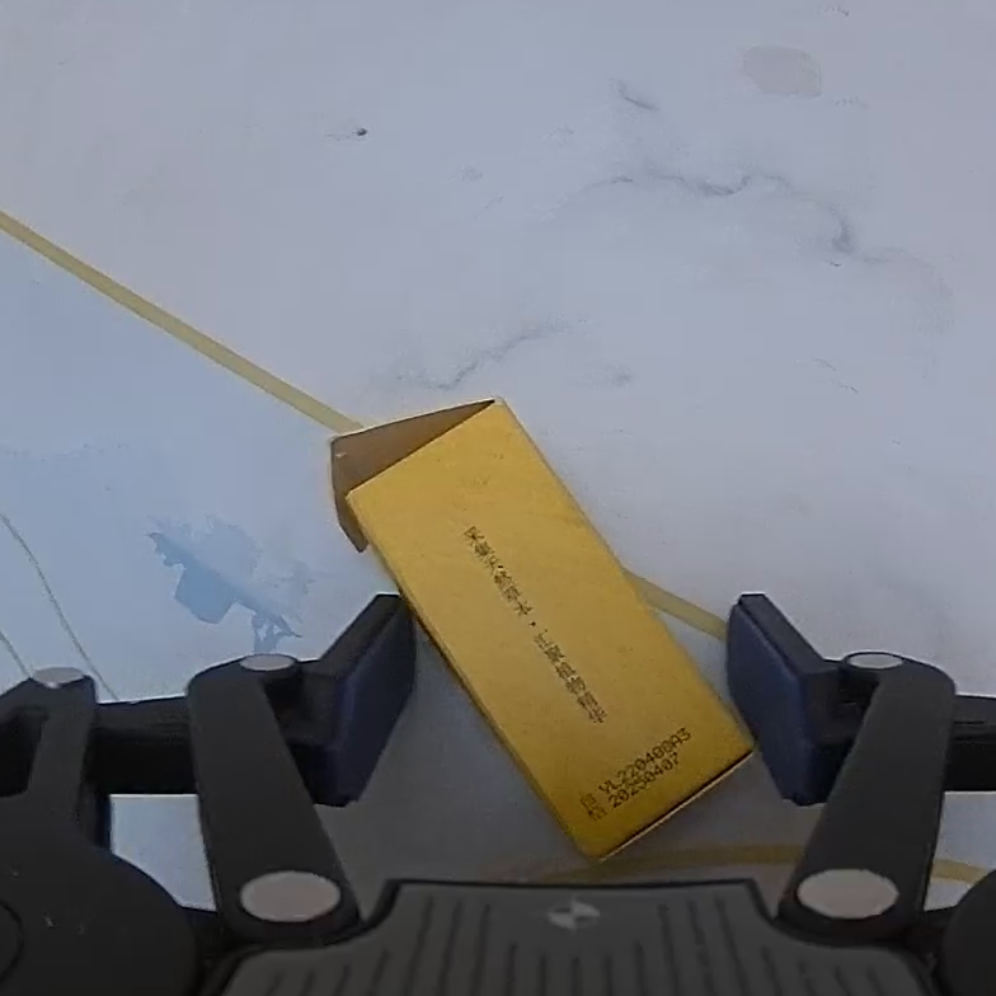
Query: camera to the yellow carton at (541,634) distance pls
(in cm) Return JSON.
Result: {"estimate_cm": 13.7}
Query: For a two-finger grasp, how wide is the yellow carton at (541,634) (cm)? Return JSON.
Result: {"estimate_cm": 3.0}
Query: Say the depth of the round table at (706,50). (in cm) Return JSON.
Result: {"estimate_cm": 22.7}
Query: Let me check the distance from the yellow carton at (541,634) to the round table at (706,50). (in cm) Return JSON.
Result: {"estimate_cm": 15.6}
